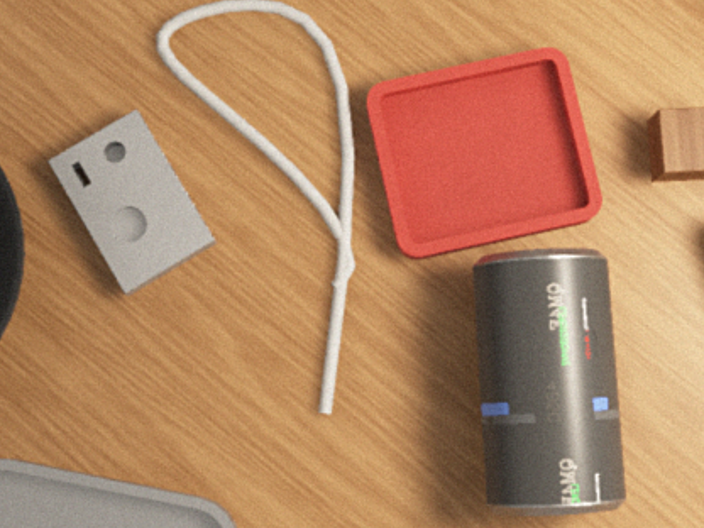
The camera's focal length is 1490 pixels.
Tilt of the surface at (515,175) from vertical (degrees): 90
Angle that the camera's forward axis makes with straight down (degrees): 6
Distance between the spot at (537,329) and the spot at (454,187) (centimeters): 10.2
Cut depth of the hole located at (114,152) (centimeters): 1.1
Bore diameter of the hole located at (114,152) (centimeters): 1.1
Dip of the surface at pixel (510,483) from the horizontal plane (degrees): 46
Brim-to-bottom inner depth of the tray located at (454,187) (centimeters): 1.1
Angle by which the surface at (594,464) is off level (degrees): 28
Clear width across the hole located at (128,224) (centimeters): 1.8
